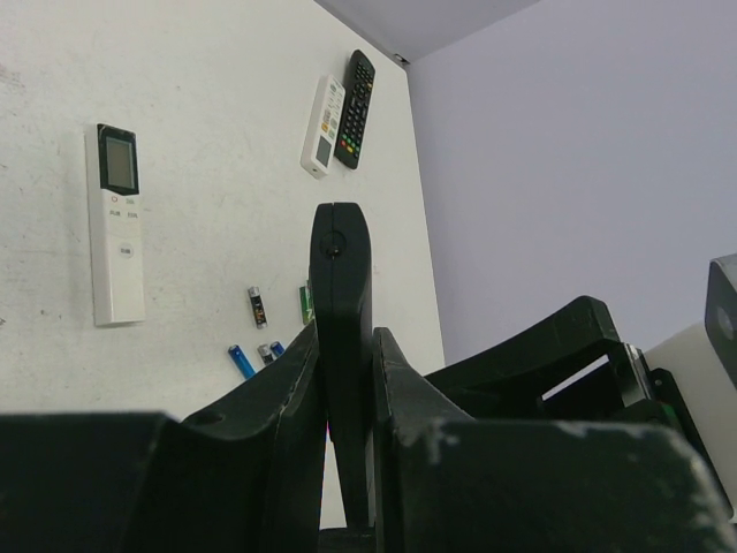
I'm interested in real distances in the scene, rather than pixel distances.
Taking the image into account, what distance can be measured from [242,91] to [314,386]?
47.4cm

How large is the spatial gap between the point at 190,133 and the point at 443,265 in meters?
0.51

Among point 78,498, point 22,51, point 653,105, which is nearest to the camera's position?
point 78,498

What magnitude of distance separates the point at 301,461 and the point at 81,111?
37.8cm

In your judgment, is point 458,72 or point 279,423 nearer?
point 279,423

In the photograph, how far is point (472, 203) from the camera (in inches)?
31.42

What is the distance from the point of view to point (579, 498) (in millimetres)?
30

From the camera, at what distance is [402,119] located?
799 mm

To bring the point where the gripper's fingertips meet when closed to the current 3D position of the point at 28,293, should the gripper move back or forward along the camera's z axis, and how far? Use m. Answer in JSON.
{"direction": "forward", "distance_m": 0.154}

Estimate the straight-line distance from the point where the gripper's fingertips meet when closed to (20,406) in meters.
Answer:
0.27

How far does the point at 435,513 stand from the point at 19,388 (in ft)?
1.16

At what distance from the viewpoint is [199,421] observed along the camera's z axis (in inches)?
2.83

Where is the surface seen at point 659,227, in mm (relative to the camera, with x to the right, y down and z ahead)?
(417, -77, 638)

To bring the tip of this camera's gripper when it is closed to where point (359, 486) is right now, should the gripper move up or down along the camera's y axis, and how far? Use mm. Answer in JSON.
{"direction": "down", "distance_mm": 52}

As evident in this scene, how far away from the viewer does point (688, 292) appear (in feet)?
2.02

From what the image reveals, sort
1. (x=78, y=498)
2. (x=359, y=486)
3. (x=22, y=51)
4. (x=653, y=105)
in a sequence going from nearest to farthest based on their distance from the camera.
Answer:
1. (x=78, y=498)
2. (x=359, y=486)
3. (x=22, y=51)
4. (x=653, y=105)

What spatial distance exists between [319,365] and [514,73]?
0.80 m

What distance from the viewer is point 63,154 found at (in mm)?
335

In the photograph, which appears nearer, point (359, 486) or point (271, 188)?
point (359, 486)

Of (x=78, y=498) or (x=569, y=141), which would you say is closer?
(x=78, y=498)

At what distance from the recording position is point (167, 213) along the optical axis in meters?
0.40

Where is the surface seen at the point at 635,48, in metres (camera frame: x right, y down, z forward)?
(0.397, -0.343, 0.660)

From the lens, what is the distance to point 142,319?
1.117ft

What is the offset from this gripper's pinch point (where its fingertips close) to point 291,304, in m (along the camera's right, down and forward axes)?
(-0.078, 0.009, 0.357)

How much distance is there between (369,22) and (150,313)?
630 millimetres

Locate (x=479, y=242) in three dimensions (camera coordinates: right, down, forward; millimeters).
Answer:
(197, -68, 789)

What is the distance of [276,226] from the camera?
506 mm
